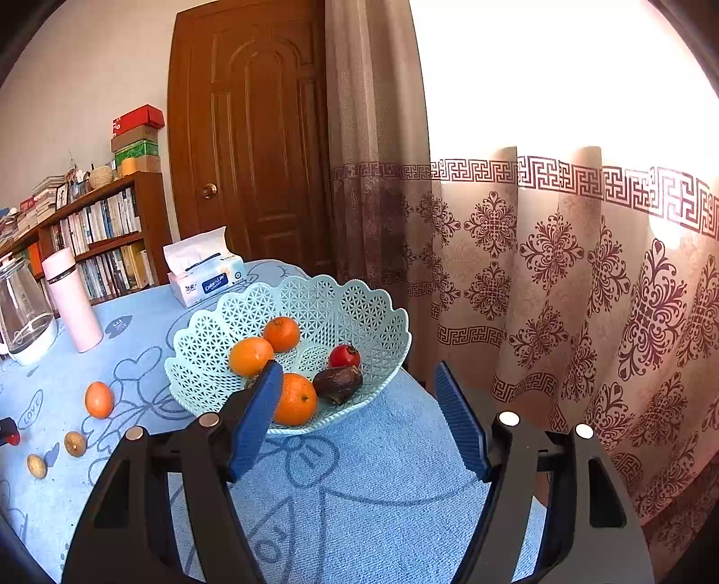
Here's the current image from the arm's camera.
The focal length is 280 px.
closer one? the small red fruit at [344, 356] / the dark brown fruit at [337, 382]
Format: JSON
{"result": "dark brown fruit"}
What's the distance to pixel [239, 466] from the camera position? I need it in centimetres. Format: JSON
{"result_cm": 6.2}
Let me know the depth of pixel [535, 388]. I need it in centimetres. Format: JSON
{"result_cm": 47.1}
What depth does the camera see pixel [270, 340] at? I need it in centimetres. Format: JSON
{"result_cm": 26.9}
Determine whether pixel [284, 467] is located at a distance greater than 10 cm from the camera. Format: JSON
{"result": true}
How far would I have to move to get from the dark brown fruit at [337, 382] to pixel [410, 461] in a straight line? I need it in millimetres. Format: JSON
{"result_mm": 79}
